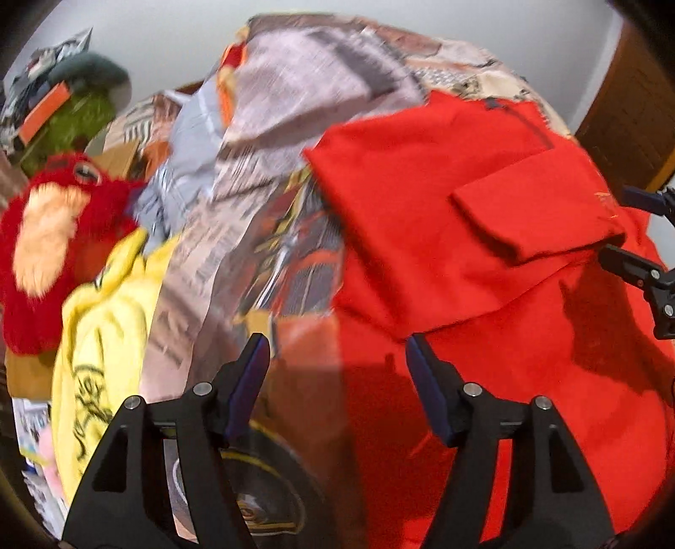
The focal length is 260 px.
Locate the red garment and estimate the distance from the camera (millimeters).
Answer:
[443, 203], 204 millimeters

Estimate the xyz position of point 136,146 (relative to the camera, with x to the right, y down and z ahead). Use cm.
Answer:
(-42.0, -26.6, 37.3)

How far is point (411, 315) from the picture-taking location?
166 mm

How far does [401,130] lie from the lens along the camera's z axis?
0.235 metres

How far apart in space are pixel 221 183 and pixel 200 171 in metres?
0.034

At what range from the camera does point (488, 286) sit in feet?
0.533

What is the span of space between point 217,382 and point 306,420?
94 mm

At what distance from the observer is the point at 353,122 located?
237mm

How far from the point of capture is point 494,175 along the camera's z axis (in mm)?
205

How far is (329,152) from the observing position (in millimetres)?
234

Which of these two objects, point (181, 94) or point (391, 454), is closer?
point (391, 454)

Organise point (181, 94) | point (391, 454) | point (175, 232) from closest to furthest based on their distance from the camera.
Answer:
point (391, 454) → point (175, 232) → point (181, 94)

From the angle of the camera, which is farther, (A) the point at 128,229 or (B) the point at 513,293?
(A) the point at 128,229

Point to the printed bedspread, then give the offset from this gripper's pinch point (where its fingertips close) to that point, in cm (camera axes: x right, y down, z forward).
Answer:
[269, 139], offset (-7.9, -19.0, 13.8)

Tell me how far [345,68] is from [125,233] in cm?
35.8

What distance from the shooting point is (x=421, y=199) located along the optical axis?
0.212m

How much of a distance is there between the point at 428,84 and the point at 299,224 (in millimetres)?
333

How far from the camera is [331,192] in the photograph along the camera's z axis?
22.6cm

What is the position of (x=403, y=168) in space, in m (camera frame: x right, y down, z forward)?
(0.062, -0.099, 0.226)
